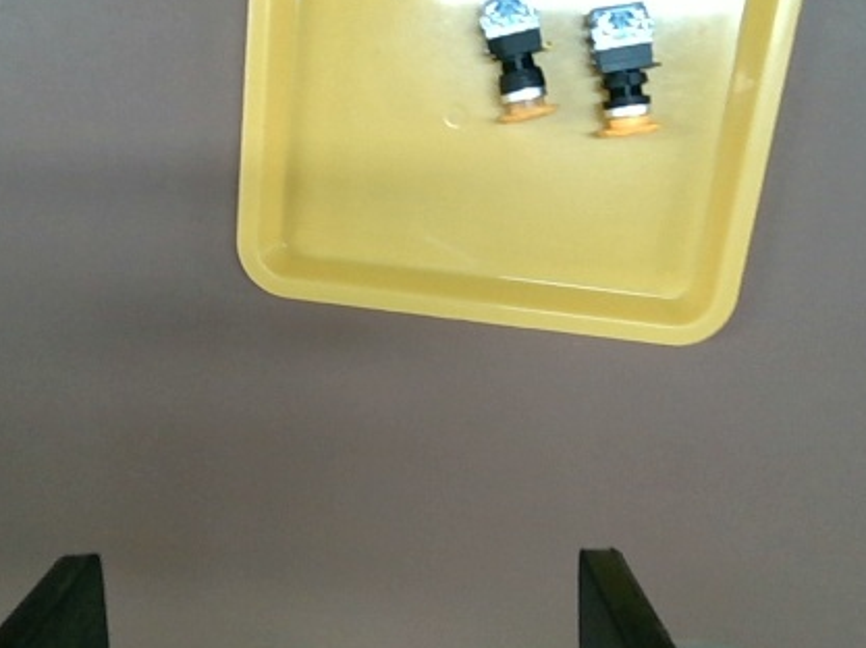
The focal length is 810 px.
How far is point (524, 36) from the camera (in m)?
0.488
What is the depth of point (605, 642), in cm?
12.9
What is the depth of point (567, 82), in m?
0.522
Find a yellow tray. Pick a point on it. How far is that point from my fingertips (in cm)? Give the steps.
Where the fingertips would meet: pixel (342, 566), depth ≈ 16.4 cm
Yellow tray: pixel (271, 239), depth ≈ 55.7 cm
Ahead = object depth - fingertip depth = 55.7 - 16.4 = 39.3 cm
Right of the fingertips ≈ -7.5 cm
Down from the fingertips ≈ -8.3 cm
Distance = sqrt(ahead^2 + right^2 + down^2) = sqrt(39.3^2 + (-7.5)^2 + (-8.3)^2) = 40.9 cm
